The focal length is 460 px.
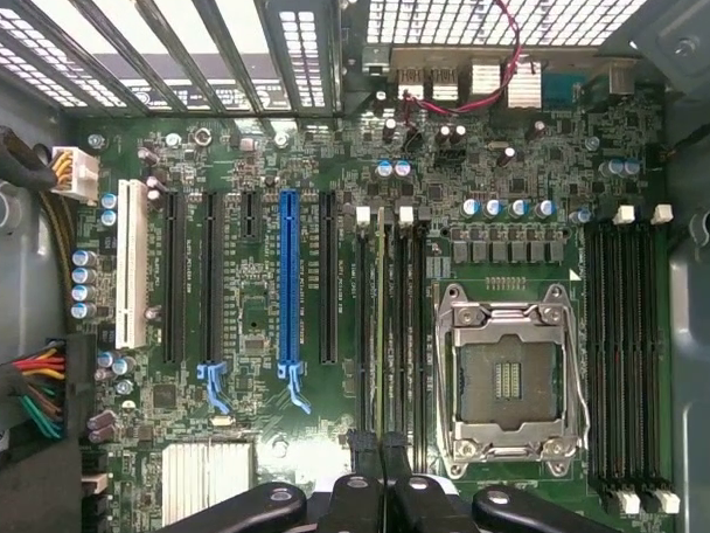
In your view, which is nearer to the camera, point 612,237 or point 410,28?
point 410,28

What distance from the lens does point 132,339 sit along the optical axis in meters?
0.229

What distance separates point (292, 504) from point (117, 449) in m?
0.197

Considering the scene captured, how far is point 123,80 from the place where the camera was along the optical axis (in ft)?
0.690

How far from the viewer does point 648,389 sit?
0.242 metres

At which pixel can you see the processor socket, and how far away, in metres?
(508, 381), 0.242 metres

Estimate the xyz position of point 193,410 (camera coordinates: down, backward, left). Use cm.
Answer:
(7.6, -24.1, 8.6)

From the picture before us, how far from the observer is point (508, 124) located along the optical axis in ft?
0.816

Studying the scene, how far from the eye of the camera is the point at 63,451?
8.03 inches

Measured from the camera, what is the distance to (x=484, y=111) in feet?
0.811

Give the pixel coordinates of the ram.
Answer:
(380, 329)

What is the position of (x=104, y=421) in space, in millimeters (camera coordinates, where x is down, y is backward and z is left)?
(80, -235, 130)

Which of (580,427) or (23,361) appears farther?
(580,427)

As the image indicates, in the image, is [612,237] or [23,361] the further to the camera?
[612,237]

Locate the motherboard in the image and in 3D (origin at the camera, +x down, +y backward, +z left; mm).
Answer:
(252, 376), at (59, -242, 54)

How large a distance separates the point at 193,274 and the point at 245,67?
10.8 centimetres

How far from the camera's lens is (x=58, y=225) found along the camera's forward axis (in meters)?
0.236

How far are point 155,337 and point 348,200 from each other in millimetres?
126

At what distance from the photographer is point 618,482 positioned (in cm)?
23.5

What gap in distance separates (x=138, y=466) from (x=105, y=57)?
0.199 meters
